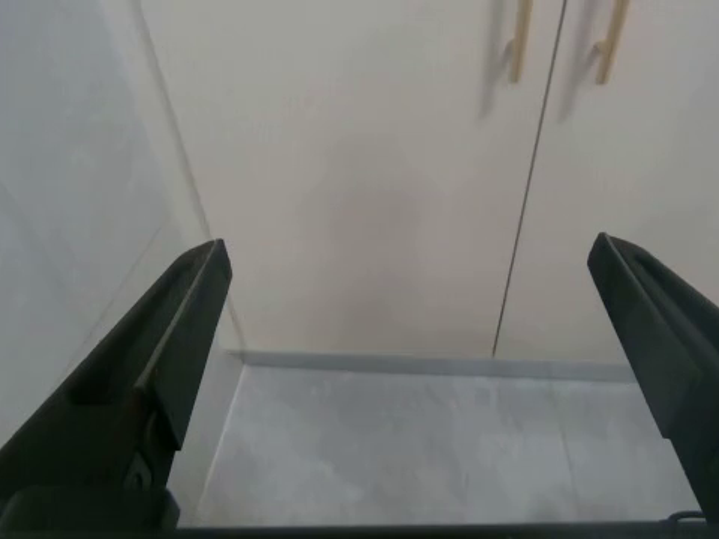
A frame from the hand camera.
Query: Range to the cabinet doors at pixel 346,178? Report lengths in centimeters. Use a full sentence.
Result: Relative to the camera, the cabinet doors at pixel 346,178 sits at a depth of 55.2 cm.
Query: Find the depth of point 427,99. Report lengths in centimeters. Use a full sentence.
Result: From where the picture was taken, point 427,99 is about 48.4 cm away.
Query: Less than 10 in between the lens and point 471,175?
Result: Nope
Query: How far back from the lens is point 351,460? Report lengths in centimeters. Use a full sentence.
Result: Relative to the camera, point 351,460 sits at a depth of 74.5 cm.
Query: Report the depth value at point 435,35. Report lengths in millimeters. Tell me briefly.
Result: Along the camera's viewing axis, point 435,35 is 444 mm out.
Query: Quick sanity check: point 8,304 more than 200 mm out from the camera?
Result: Yep
